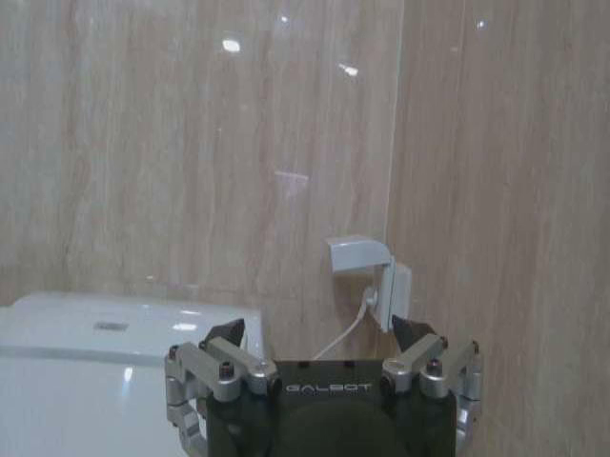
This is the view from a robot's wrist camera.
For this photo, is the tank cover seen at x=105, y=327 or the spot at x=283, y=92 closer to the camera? the tank cover seen at x=105, y=327
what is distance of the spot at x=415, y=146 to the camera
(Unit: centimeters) 59.4 cm
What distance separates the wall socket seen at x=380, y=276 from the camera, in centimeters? 58.9 cm
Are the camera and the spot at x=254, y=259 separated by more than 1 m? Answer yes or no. no
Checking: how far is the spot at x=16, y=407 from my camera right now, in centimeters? 30.2 cm
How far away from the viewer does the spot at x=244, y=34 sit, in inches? 26.7 in
